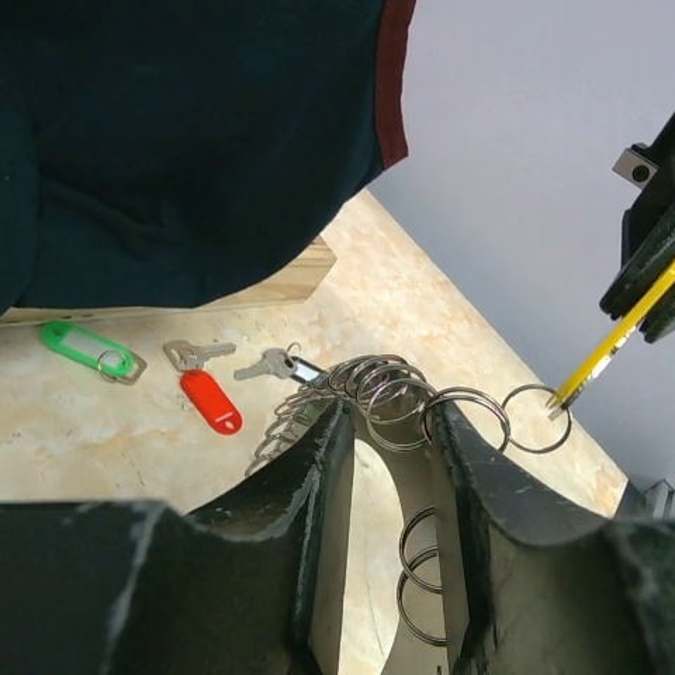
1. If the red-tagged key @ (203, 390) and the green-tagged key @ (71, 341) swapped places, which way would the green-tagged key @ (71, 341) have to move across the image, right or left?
right
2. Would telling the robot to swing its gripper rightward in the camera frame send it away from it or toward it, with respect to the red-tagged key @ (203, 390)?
away from it
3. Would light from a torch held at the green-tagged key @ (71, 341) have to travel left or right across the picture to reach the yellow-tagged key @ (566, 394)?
right
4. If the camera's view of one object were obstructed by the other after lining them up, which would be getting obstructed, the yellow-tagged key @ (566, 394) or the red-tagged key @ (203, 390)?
the red-tagged key
